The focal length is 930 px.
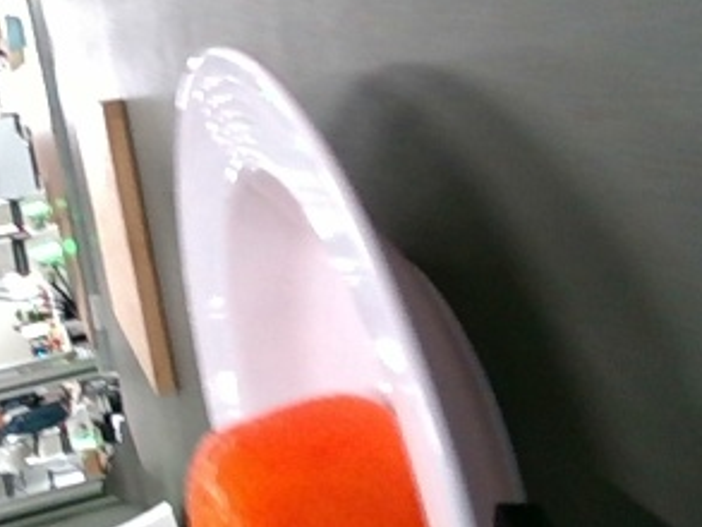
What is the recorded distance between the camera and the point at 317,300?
27.3cm

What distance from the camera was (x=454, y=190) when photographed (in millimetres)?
193

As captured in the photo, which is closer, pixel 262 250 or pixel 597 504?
pixel 597 504

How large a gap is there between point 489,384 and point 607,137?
0.233 ft

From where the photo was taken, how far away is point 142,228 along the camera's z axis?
712 millimetres

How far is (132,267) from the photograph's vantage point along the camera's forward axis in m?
0.728

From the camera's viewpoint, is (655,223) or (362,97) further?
(362,97)

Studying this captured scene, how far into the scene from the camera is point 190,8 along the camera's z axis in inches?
15.52

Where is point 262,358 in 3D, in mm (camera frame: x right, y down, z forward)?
(-29, 30, 302)

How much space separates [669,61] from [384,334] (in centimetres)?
5.5

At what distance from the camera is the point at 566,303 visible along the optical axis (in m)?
0.163

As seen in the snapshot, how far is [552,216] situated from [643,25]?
0.041 m

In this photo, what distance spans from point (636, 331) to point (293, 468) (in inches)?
3.46

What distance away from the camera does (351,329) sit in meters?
0.257

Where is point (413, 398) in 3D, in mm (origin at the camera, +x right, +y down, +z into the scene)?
(9, 19, 137)

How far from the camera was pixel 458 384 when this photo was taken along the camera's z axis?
174 millimetres

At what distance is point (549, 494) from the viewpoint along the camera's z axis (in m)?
0.184

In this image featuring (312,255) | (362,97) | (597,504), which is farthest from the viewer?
(312,255)

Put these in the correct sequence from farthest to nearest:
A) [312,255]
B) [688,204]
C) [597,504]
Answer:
[312,255] → [597,504] → [688,204]

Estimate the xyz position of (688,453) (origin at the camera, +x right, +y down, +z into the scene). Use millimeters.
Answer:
(49, 27, 141)

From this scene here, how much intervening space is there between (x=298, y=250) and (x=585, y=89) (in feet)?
0.438

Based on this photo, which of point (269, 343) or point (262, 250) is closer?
point (262, 250)
